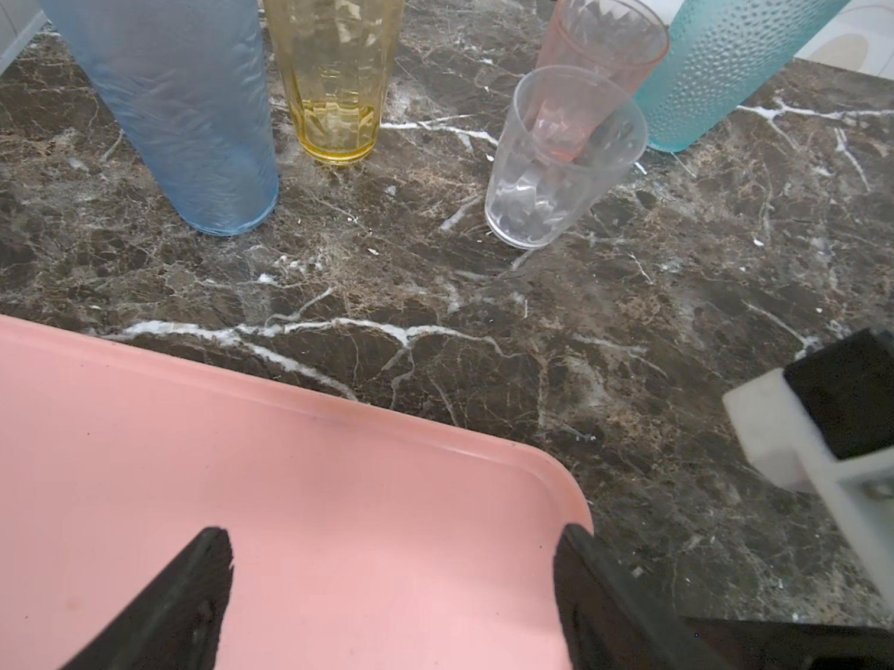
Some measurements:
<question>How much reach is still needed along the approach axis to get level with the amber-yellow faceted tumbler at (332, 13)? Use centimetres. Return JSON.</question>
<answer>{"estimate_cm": 18}</answer>
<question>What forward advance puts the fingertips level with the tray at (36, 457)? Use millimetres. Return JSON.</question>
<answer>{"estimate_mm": 88}</answer>
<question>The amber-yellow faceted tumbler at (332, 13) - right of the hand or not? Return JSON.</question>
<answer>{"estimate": false}</answer>
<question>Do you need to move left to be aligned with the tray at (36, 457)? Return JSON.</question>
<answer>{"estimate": true}</answer>
